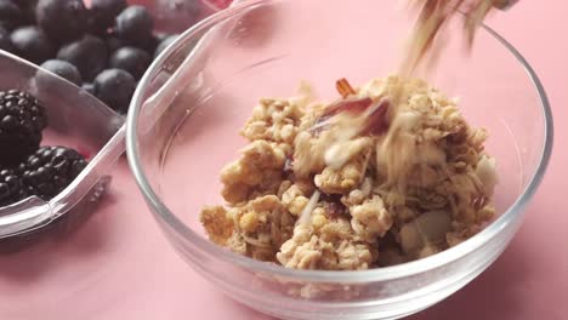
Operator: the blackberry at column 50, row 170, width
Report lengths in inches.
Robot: roughly 0.8 in
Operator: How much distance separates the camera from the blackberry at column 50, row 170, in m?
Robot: roughly 0.374 m
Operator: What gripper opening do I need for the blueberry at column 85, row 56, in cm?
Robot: roughly 1.6 cm
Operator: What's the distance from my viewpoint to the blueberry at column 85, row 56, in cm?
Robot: roughly 42.6 cm
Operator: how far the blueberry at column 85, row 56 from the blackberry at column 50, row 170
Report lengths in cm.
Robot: roughly 6.6 cm
